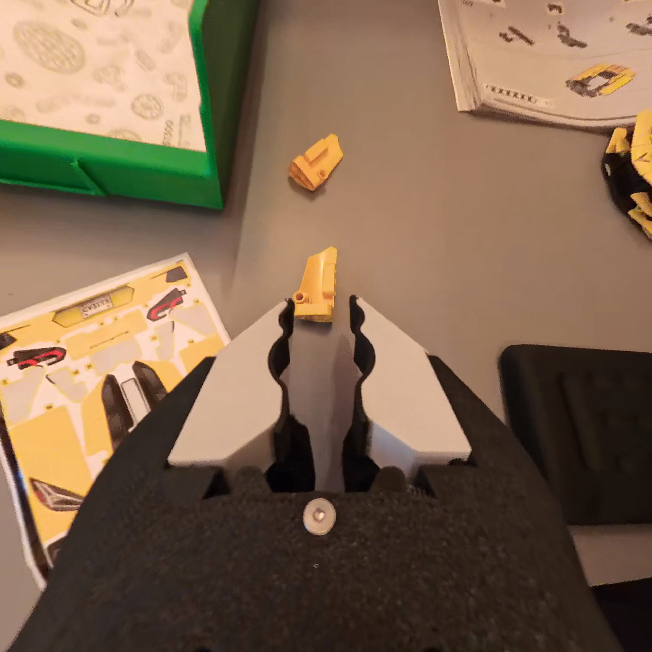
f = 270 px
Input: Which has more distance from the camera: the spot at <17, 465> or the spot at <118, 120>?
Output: the spot at <118, 120>
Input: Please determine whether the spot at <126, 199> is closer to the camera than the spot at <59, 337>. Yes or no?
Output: no
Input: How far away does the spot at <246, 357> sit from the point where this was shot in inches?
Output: 3.7 inches
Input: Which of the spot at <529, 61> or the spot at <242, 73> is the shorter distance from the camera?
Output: the spot at <242, 73>
